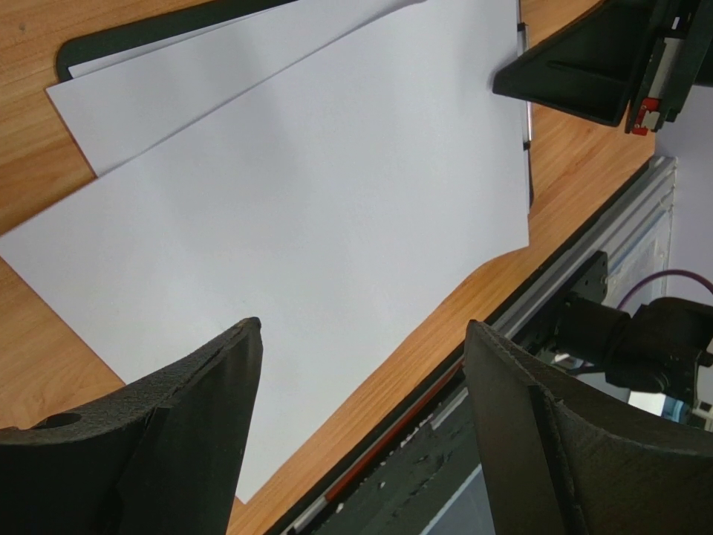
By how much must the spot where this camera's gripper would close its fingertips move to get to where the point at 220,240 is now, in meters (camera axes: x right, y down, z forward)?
(-0.072, -0.034, 0.101)

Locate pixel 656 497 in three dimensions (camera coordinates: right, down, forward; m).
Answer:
(0.034, 0.026, 0.053)

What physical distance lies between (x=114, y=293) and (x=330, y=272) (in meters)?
0.126

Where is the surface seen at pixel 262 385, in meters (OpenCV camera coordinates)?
(-0.057, 0.072, 0.293)

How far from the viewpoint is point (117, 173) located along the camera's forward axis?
21.0cm

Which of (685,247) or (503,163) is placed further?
(685,247)

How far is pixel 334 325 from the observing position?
31.8 cm

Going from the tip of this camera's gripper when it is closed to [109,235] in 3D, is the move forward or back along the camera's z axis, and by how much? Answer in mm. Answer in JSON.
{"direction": "forward", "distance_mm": 66}

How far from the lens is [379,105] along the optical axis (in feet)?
0.966

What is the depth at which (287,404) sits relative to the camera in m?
0.309

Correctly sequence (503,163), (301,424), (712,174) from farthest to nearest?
(712,174), (503,163), (301,424)

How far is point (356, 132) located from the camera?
0.289m

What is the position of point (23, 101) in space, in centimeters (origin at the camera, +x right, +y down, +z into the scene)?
(-12.6, -6.3, 18.4)

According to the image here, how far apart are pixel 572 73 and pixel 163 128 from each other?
224 millimetres

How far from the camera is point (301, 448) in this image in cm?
32.8

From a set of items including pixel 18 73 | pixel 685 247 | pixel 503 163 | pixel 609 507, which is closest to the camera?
pixel 609 507

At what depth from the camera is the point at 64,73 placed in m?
0.190

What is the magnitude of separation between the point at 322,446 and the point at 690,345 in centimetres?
32.0

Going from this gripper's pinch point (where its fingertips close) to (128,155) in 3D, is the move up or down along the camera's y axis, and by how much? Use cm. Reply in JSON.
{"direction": "up", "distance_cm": 6.9}

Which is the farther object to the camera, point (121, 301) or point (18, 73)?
point (121, 301)

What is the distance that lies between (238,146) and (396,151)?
4.38 inches

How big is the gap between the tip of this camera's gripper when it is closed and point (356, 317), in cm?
18.1

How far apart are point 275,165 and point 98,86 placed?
0.090 m

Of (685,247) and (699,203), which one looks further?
(685,247)

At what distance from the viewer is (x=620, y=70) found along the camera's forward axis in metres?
0.262

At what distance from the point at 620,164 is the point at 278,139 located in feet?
1.461

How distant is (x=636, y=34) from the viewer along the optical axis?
0.249m
